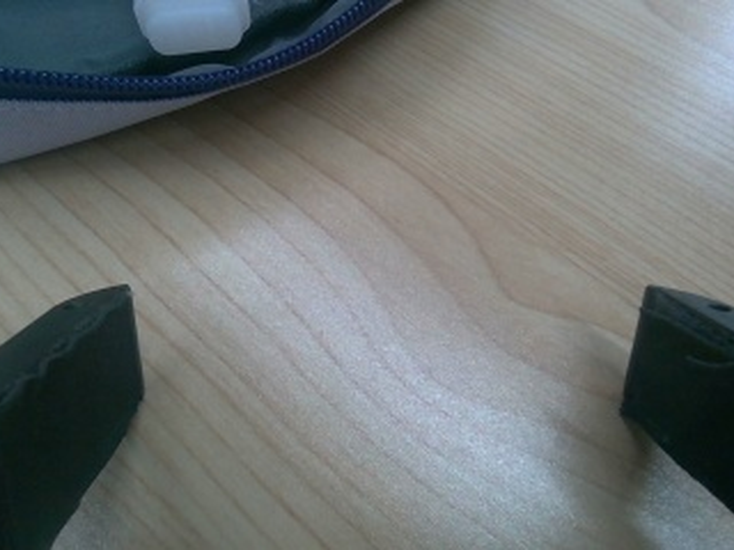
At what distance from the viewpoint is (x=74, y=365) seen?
6.1 centimetres

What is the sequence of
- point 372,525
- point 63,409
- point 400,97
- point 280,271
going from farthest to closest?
point 400,97
point 280,271
point 372,525
point 63,409

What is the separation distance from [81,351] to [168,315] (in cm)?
3.9

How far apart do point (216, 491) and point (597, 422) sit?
7.1 centimetres

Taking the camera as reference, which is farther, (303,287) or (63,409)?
(303,287)

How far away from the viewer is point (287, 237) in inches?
4.35

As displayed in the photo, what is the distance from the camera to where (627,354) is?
0.335 feet

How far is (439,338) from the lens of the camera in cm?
10.2

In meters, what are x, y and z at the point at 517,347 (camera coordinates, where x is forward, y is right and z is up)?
(0.102, 0.030, -0.014)

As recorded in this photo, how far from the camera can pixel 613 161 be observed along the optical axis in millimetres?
124

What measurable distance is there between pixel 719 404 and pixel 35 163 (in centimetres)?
14.4

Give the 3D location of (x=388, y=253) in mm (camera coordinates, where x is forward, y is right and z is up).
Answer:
(110, 5, 5)

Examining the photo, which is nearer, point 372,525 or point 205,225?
point 372,525

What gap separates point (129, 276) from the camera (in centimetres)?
10.4

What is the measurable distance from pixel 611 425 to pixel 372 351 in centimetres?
4.7

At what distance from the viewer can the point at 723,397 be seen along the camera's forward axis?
0.226ft

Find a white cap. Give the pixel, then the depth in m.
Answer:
[191, 24], 0.105 m

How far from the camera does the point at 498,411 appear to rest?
0.096 meters
